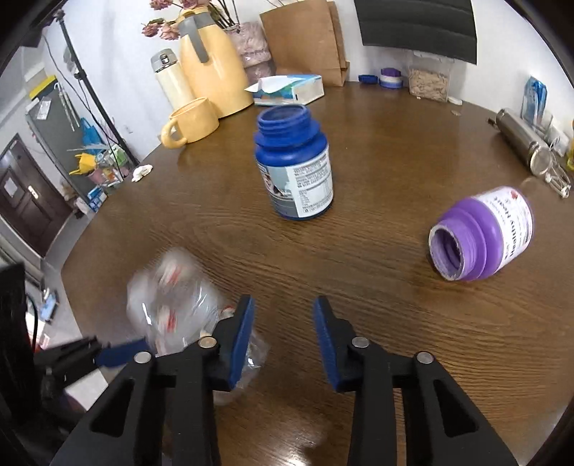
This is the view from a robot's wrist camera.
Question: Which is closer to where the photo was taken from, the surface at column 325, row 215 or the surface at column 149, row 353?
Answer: The closer one is the surface at column 149, row 353.

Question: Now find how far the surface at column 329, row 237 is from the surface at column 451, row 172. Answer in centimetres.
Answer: It's about 18.5 cm.

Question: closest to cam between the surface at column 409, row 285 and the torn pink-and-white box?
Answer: No torn pink-and-white box in view, so I can't say.

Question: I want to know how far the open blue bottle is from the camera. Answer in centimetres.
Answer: Close to 15.8 cm.

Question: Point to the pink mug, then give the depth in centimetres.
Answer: This photo doesn't show any pink mug.

